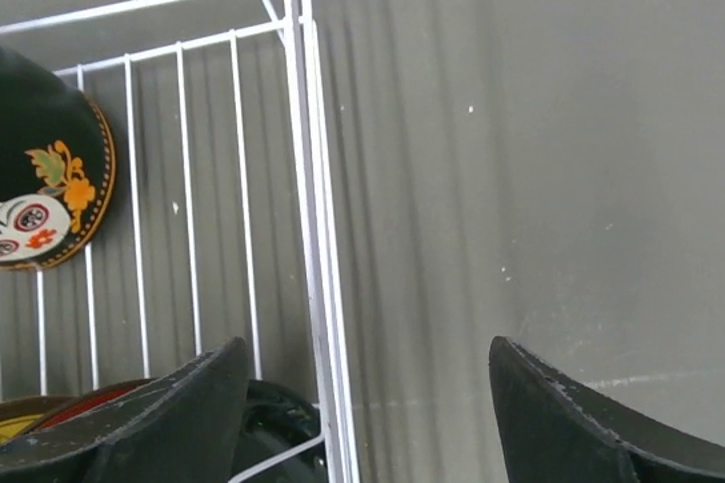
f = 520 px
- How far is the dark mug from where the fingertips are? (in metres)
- 0.176 metres
